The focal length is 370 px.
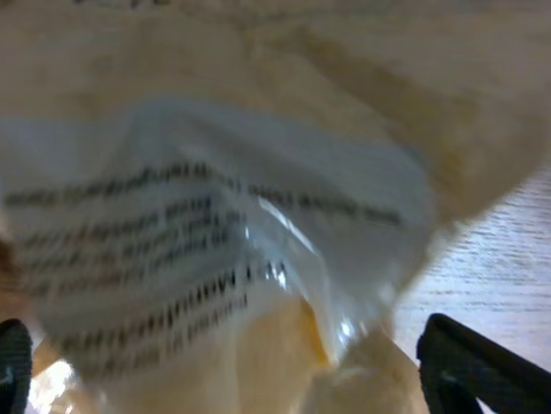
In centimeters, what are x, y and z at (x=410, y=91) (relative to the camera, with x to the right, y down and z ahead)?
(3.3, -2.9, 9.5)

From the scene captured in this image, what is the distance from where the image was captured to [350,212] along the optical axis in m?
0.112

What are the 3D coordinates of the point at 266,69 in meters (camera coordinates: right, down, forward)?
(-0.002, -0.033, 0.089)

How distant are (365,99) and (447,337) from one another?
2.37 inches

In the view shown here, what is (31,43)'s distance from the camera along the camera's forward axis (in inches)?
3.07

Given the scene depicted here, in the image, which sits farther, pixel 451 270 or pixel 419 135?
pixel 451 270

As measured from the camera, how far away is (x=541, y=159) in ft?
0.369

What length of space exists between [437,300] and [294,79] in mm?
110

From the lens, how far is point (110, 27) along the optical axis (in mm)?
78

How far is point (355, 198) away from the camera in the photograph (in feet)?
0.361

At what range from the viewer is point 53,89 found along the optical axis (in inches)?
3.30

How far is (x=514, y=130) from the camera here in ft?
0.345

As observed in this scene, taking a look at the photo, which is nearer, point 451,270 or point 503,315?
point 451,270

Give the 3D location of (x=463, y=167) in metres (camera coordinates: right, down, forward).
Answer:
(0.054, -0.011, 0.111)

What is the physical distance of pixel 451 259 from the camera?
0.450 feet

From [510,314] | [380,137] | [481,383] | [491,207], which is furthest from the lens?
[510,314]

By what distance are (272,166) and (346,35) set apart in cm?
3.6

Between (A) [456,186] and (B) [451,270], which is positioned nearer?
(A) [456,186]

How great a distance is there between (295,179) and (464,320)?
0.367ft

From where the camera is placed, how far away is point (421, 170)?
0.362 feet

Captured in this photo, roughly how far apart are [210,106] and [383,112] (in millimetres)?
44

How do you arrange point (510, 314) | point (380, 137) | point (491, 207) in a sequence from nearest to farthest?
point (380, 137) → point (491, 207) → point (510, 314)
